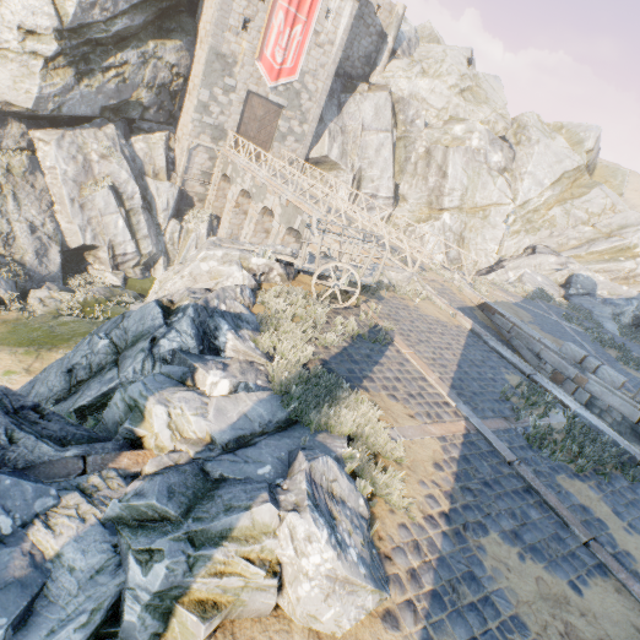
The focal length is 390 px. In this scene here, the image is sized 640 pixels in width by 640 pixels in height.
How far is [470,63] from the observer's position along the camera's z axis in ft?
125

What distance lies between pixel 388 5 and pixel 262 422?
36.8 meters

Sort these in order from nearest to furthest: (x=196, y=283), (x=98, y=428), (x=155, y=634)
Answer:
(x=155, y=634)
(x=98, y=428)
(x=196, y=283)

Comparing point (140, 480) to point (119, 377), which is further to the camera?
point (119, 377)

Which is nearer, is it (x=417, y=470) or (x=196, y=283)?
(x=417, y=470)

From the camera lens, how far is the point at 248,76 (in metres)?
24.7

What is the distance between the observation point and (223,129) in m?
25.7

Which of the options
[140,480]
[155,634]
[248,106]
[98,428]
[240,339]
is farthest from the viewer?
[248,106]

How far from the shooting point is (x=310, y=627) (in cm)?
354

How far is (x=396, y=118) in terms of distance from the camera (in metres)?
33.0

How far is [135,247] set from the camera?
23.5m

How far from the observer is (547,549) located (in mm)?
5345

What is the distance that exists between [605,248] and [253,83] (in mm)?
26759

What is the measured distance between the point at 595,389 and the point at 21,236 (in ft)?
84.4

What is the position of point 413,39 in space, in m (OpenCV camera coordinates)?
(8.41, -25.12, 33.71)

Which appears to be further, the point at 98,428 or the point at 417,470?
the point at 417,470

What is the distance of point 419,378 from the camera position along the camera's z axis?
827 cm

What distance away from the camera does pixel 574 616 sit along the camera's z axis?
15.1 feet

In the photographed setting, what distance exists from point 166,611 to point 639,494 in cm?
856

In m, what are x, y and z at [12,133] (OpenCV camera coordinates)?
(-15.52, -9.51, 20.06)

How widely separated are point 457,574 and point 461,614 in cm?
44

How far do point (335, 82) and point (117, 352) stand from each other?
31879mm

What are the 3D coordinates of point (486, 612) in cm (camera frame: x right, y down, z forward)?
(177, 309, 425)
